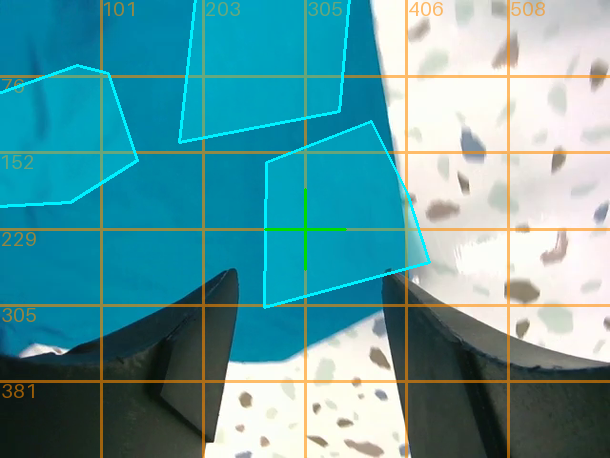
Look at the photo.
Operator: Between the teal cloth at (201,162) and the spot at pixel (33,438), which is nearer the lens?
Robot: Comparing how far the spot at pixel (33,438) and the teal cloth at (201,162) are from the camera, the nearer is the spot at pixel (33,438).
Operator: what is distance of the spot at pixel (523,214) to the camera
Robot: The spot at pixel (523,214) lies at roughly 23.3 centimetres from the camera.
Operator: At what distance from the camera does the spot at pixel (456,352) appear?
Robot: By my estimate, the spot at pixel (456,352) is 7.6 centimetres from the camera.
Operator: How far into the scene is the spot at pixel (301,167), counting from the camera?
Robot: The range from the camera to the spot at pixel (301,167) is 26.5 centimetres.
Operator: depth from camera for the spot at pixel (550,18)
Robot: From the lens, the spot at pixel (550,18) is about 20.8 centimetres away.
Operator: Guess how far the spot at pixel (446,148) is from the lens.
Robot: The image puts the spot at pixel (446,148) at a depth of 23.7 centimetres.
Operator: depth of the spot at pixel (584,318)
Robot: The spot at pixel (584,318) is at a depth of 23.6 centimetres.
